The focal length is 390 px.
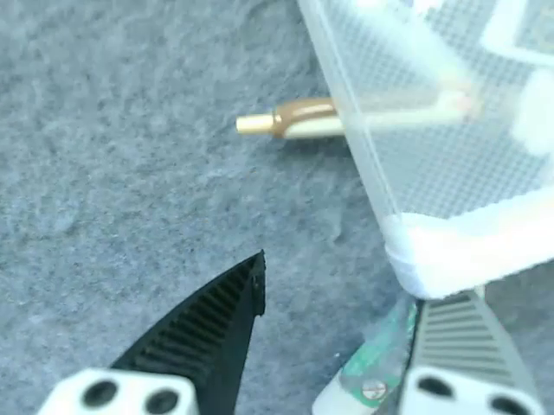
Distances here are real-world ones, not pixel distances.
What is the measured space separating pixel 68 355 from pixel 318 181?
0.13 m

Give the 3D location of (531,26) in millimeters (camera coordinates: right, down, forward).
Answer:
(79, -56, 120)

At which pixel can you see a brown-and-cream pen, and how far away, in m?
(291, 122), 0.129 m

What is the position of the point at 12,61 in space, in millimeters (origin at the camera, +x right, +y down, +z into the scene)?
(-89, -49, 133)

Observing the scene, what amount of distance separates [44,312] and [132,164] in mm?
76

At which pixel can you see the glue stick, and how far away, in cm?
[380,363], 14.6 cm

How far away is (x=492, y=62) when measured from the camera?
121 mm

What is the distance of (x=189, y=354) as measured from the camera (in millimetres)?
90

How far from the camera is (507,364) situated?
79mm

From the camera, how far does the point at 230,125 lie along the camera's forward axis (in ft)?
0.45

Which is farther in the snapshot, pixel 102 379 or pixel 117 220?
pixel 117 220

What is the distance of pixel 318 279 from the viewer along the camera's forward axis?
0.507 feet

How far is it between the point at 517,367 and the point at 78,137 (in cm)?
14.5

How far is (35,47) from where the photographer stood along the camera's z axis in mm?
131

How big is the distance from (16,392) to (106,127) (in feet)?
0.43

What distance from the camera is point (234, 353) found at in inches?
4.08

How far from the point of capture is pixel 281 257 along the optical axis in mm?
152

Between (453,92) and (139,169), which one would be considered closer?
(453,92)

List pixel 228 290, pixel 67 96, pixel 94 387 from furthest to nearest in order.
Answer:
pixel 67 96
pixel 228 290
pixel 94 387
